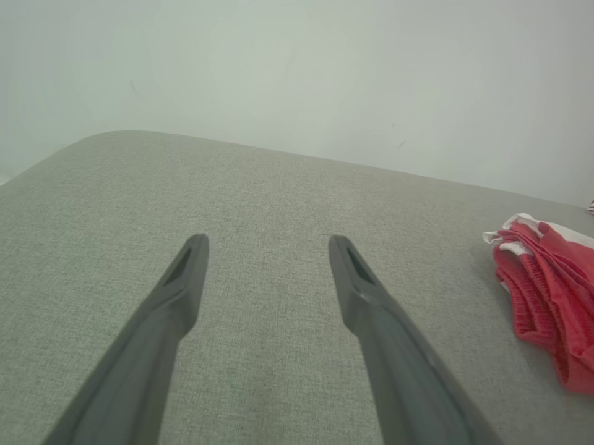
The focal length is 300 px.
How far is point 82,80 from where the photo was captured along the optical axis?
58.0 centimetres

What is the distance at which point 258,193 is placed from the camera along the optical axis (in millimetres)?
339

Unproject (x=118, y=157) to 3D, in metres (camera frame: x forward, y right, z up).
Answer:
(0.367, -0.234, 0.087)

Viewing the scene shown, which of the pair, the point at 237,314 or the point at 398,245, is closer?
the point at 237,314

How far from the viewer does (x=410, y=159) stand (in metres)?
0.712

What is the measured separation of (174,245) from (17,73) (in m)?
0.679

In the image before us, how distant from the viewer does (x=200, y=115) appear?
63.4 centimetres

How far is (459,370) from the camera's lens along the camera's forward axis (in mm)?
217

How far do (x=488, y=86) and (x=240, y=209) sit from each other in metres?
0.610

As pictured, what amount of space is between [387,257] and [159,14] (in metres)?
0.602

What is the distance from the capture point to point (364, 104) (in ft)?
2.113

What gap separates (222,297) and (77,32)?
660 mm

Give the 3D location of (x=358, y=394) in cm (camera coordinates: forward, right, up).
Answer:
(18.8, 3.9, -10.9)

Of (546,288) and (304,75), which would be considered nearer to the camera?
(546,288)

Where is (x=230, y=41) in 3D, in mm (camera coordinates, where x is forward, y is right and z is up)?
(569, -128, 352)

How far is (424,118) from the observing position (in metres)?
0.668

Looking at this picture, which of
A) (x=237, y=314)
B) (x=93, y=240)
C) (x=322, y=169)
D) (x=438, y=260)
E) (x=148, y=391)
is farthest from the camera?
(x=322, y=169)

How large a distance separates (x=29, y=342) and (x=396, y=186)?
0.429 m

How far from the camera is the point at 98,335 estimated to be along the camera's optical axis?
6.85 inches

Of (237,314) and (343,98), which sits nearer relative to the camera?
(237,314)

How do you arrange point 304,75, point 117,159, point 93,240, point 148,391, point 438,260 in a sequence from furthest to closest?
1. point 304,75
2. point 117,159
3. point 438,260
4. point 93,240
5. point 148,391

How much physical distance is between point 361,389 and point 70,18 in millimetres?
776

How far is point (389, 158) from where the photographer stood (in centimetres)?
70.8
